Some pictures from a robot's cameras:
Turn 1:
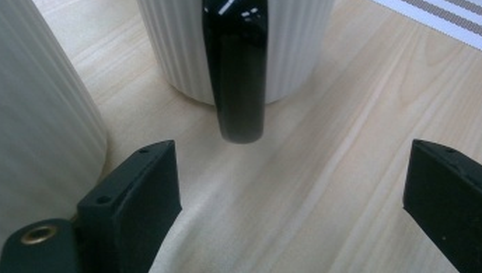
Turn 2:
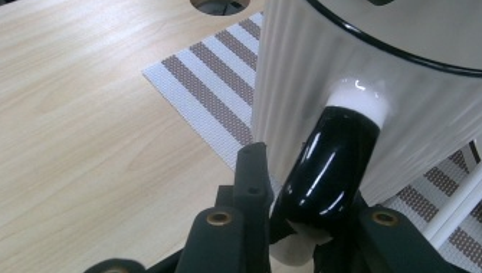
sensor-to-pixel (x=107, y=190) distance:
16 cm
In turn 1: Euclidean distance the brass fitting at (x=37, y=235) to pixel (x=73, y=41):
14 cm
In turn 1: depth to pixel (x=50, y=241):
6 cm
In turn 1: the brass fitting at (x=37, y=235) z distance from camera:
6 cm
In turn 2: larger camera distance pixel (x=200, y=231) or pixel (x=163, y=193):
Pixel (x=163, y=193)
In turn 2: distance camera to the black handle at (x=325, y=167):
6 cm
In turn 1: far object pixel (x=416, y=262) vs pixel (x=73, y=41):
Pixel (x=73, y=41)
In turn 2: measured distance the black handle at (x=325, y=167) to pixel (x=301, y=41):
3 cm
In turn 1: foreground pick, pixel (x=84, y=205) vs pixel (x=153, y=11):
Pixel (x=84, y=205)
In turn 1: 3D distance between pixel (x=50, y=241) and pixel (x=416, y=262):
12 cm
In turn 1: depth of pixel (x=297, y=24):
11 cm
